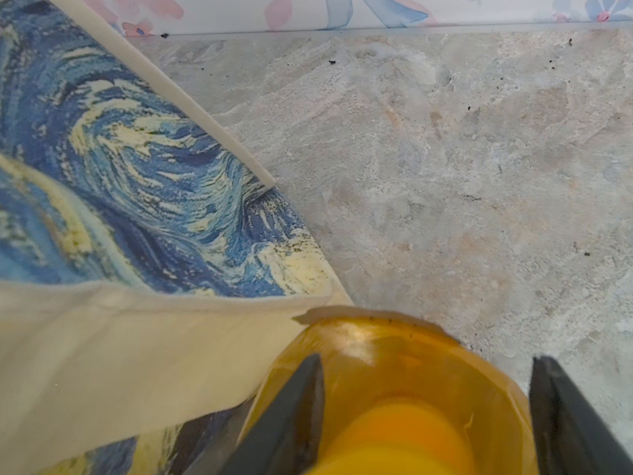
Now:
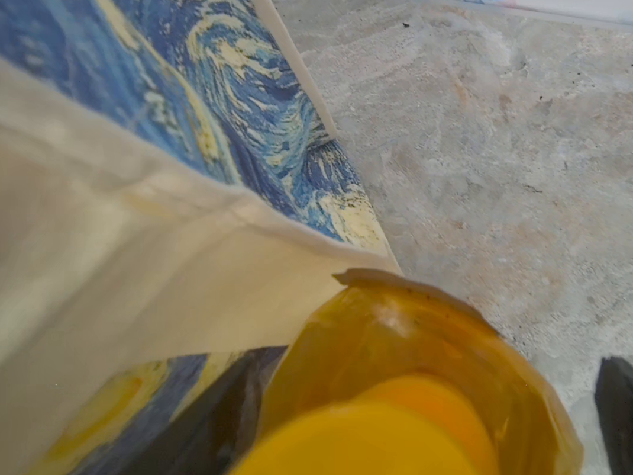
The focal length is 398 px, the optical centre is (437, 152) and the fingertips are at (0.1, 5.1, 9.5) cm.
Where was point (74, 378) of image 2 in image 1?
out of view
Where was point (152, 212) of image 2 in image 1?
out of view
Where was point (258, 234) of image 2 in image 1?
[145, 314]
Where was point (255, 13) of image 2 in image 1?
[152, 89]
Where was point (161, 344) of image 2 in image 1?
[68, 442]
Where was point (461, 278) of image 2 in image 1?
[414, 298]
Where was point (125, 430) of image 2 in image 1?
out of view
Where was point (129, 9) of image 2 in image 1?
out of view
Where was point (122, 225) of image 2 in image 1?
out of view
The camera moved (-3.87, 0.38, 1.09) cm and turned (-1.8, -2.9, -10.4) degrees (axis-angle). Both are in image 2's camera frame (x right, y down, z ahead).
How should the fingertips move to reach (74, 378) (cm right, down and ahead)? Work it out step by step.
Match in image 1: out of view, so can't triangulate
Estimated depth ~ 10.0 cm
Right of the camera ~ -9.1 cm
Down from the camera ~ 5.3 cm
Offset = (right, down, depth) - fingertips = (-9.1, 5.3, 10.0) - (0.1, 5.1, 9.5) = (-9.2, 0.2, 0.5) cm
Between the fingers? no
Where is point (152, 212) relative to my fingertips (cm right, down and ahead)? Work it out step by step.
Match in image 1: out of view, so can't triangulate
Estimated depth ~ 8.1 cm
Right of the camera = (x - centre x) * depth / focal length = (152 - 437) * 8.1 / 398 = -5.8 cm
Down from the camera = (y - centre y) * depth / focal length = (212 - 152) * 8.1 / 398 = 1.2 cm
Offset = (right, down, depth) - fingertips = (-5.8, 1.2, 8.1) - (0.1, 5.1, 9.5) = (-5.9, -3.9, -1.4) cm
Between the fingers? no
